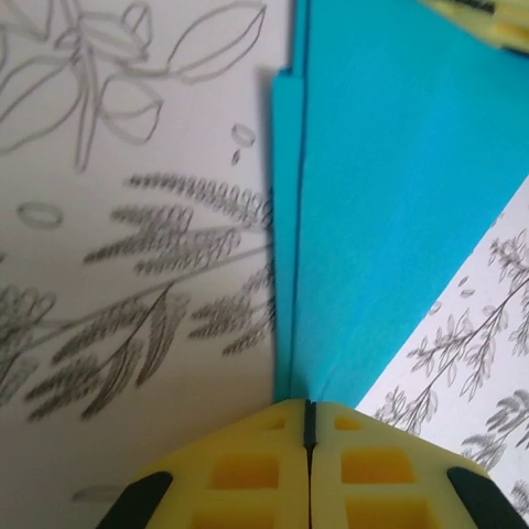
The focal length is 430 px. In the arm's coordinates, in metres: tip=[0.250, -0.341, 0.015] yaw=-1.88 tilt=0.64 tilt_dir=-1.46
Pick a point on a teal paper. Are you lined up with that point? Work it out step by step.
Teal paper: pixel (416, 127)
Where the gripper would land, going straight down: (302, 416)
Gap right in the image ≈ 0.031 m
Gap up in the image ≈ 0.063 m
Image right, in the arm's axes = (cos(yaw), sin(yaw)) = (cos(-1.88), sin(-1.88)) = (-0.304, -0.953)
Image up, in the arm's axes = (-sin(yaw), cos(yaw)) = (0.953, -0.304)
Move = gap right * image right + gap up * image up = 0.031 * (-0.304, -0.953) + 0.063 * (0.953, -0.304) = (0.051, -0.049) m
New position = tip + move = (0.250, -0.341) + (0.051, -0.049) = (0.301, -0.390) m
Distance to move = sqrt(0.051^2 + (-0.049)^2) = 0.071 m
Lined up (within 0.02 m)? 0.071 >= 0.02, so no
